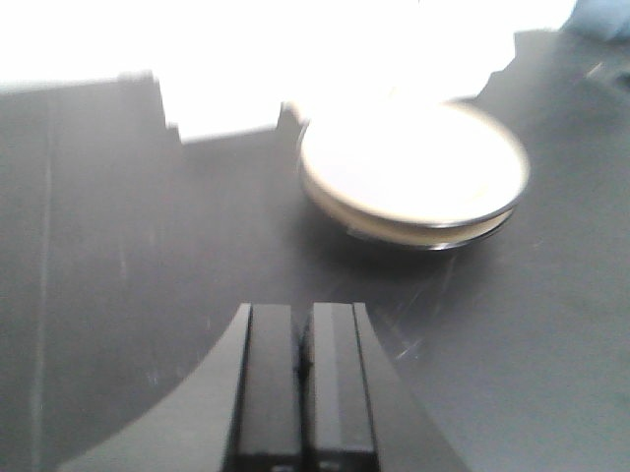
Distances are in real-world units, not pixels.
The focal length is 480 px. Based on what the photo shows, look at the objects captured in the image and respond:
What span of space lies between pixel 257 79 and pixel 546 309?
41.5cm

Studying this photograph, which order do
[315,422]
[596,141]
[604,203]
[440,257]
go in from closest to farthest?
1. [315,422]
2. [440,257]
3. [604,203]
4. [596,141]

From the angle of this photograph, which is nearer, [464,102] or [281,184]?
[281,184]

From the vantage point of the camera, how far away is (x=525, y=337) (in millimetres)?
412

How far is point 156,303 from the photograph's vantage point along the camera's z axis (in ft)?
1.421

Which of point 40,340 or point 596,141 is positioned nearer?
point 40,340

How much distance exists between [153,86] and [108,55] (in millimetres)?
76

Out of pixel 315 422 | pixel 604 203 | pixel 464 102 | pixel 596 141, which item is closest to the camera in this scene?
pixel 315 422

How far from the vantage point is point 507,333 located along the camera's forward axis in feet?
1.364

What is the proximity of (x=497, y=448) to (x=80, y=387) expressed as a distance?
30.8 cm

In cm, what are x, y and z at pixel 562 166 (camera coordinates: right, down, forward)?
(32.1, -6.0, 60.6)

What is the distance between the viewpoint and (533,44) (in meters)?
0.906

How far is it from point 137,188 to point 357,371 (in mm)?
515

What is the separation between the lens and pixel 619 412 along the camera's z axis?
363mm

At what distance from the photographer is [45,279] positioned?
1.489ft

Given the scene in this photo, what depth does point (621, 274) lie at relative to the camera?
46.9 cm

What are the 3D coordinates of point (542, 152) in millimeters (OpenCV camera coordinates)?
(309, -80, 631)

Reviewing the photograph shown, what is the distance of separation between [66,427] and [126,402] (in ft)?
0.138

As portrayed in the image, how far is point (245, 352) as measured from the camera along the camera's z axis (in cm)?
9.6

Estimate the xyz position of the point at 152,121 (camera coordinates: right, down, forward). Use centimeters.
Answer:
(-20.9, -13.0, 67.7)

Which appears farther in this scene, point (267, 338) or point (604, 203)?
point (604, 203)

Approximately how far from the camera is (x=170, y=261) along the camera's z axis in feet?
1.549

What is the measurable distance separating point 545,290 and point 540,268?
0.028 metres
